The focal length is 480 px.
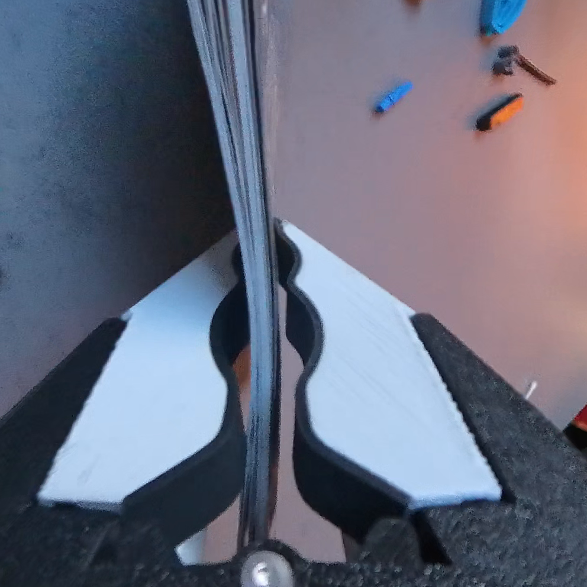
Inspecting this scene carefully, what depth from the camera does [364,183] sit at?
247mm

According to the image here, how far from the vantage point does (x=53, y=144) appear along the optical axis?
0.150 metres

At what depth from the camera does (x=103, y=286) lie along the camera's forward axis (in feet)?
0.579

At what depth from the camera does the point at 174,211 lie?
18.5cm

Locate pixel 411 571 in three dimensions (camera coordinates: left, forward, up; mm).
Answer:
(-13, 55, -30)

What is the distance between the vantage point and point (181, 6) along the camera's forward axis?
161 mm

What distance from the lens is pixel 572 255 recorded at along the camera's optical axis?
0.445 metres

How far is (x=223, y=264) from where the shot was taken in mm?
112

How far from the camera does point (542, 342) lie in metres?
0.468

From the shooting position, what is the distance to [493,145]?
0.309 metres
